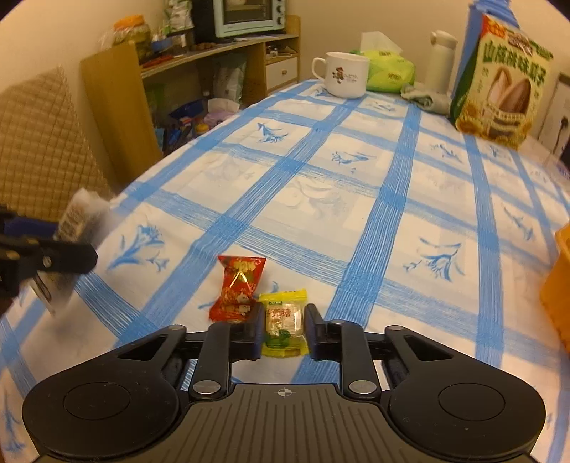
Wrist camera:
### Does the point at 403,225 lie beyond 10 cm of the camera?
Yes.

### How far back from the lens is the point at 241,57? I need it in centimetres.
90.5 cm.

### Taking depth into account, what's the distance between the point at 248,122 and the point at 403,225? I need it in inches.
10.4 in.

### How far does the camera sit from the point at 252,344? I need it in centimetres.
8.7 cm.

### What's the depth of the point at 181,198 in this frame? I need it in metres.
0.250 m.

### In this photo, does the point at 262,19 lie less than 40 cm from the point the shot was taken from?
No.

